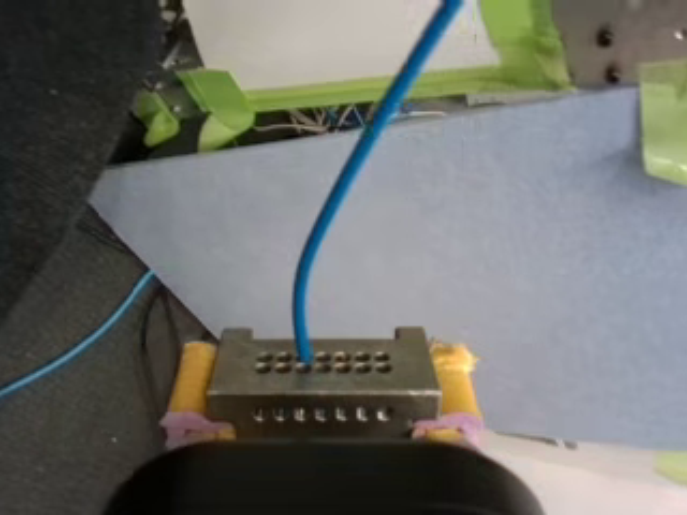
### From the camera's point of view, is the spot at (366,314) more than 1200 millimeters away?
no

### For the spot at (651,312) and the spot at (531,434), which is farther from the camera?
The spot at (531,434) is farther.

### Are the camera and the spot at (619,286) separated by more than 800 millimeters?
no

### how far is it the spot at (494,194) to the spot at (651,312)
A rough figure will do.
That's roughly 185 millimeters.

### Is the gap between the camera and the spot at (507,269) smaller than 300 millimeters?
no

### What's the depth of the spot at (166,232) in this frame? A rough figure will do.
Close to 709 millimeters.

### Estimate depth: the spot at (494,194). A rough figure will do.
532 millimeters.

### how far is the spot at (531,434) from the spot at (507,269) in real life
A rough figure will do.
I'd say 302 millimeters.

